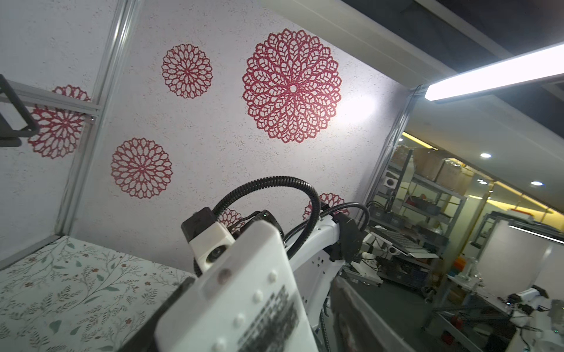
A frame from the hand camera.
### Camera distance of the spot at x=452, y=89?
0.596 meters

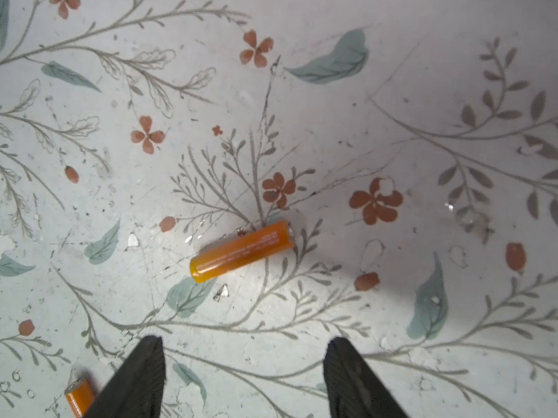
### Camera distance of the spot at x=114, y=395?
0.071 meters

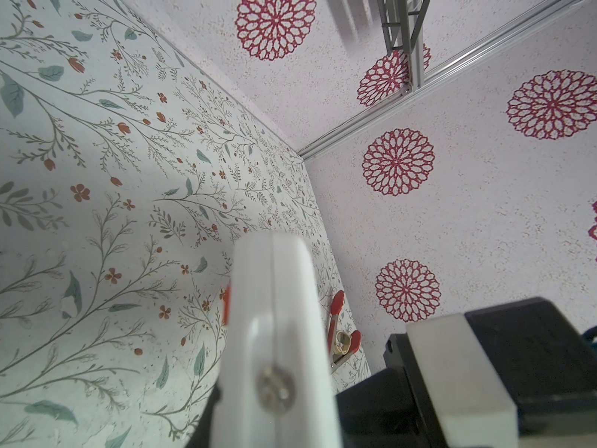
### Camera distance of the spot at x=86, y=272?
0.198 meters

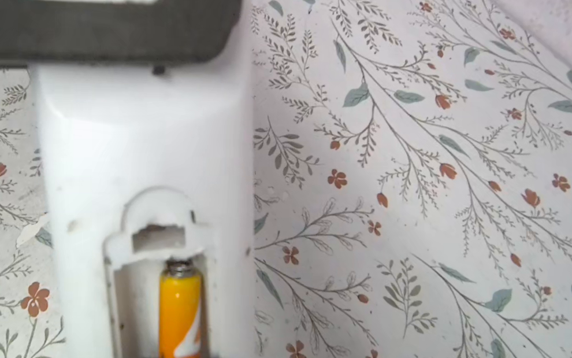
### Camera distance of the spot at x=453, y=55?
0.470 meters

